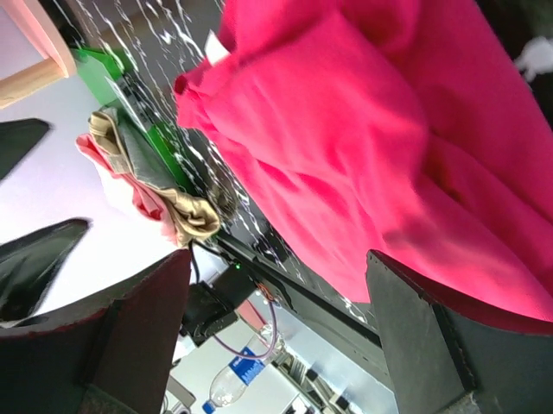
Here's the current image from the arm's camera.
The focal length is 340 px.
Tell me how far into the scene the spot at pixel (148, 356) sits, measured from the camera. I'd say 10.1 centimetres.
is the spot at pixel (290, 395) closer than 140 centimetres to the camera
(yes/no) No
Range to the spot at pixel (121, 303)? It's roughly 8.7 centimetres from the lens.
